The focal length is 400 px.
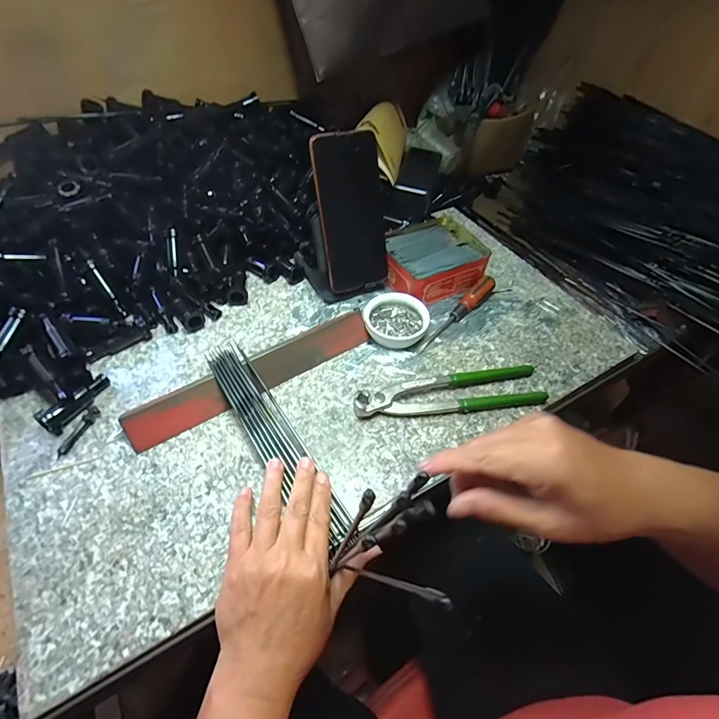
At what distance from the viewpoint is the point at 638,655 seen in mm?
395

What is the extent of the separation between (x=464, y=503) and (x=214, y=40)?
2.230ft

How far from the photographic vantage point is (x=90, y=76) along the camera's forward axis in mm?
512

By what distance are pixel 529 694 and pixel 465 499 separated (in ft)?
1.06

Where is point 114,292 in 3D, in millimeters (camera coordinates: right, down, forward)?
(-271, -75, 447)

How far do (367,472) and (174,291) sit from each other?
1.048 feet

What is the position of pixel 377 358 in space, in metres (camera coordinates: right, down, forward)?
(0.020, -0.001, 0.454)

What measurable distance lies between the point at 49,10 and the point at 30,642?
63.3 cm

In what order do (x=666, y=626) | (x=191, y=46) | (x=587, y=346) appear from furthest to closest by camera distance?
(x=191, y=46), (x=587, y=346), (x=666, y=626)

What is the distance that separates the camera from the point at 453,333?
0.48 metres

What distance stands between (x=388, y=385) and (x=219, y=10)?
0.56 metres

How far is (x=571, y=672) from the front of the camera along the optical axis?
0.41 metres

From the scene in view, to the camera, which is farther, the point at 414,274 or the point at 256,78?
the point at 256,78

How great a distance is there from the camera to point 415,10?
608 mm

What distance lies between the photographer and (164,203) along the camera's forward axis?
0.53 meters

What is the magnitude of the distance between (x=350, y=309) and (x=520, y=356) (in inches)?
8.24

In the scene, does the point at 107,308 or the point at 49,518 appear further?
the point at 107,308

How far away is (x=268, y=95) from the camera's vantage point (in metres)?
0.64

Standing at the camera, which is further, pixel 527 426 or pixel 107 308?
pixel 107 308

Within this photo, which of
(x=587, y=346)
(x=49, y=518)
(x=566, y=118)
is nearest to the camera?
(x=49, y=518)

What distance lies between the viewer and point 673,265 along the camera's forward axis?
1.834ft

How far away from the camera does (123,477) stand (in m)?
0.35

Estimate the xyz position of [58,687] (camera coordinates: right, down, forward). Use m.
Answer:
(-0.196, 0.213, 0.262)
